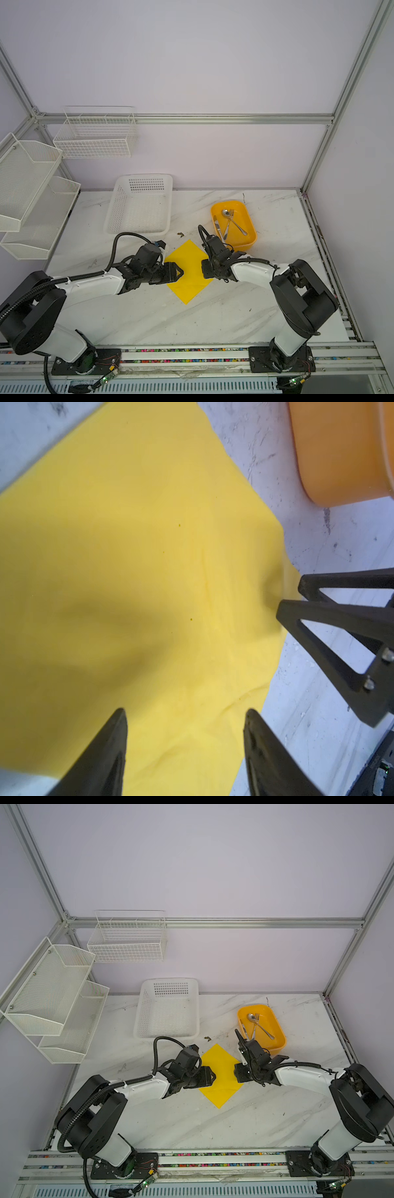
> Give me the depth of point x=54, y=761.
A: 3.7 in B: 2.1 in
A: 3.7 in
> What's the distance between the paper napkin at pixel x=90, y=565 and point x=54, y=761?
A: 2.3 in B: 3.2 in
B: 3.2 in
> For this image, determine the depth of the paper napkin at pixel x=90, y=565.
A: 4.1 in B: 2.4 in
A: 4.1 in
> Of point x=77, y=579 and point x=356, y=489, which lies nearer to the camera?
A: point x=77, y=579 B: point x=356, y=489
A: point x=77, y=579
> Checking: how far is point x=259, y=605 from my camera right now?
A: 32.2 in B: 69.4 in C: 7.0 in D: 15.0 in
C: 7.0 in
